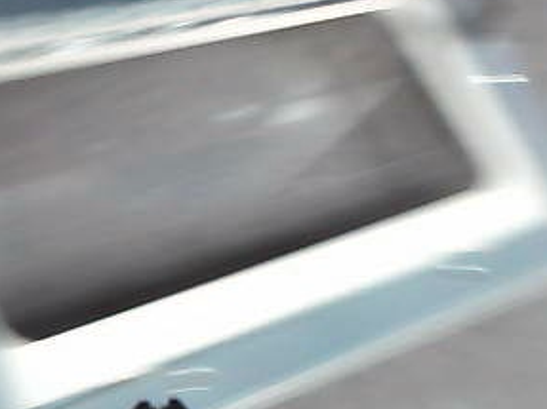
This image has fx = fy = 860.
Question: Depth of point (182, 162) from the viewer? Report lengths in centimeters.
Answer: 34.4

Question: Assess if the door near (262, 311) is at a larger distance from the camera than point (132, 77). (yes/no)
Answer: No

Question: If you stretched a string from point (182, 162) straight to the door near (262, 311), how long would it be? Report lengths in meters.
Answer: 0.087

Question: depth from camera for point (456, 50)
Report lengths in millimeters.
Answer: 449

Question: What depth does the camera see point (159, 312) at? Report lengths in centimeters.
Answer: 26.5

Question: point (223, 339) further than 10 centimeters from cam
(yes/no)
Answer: Yes

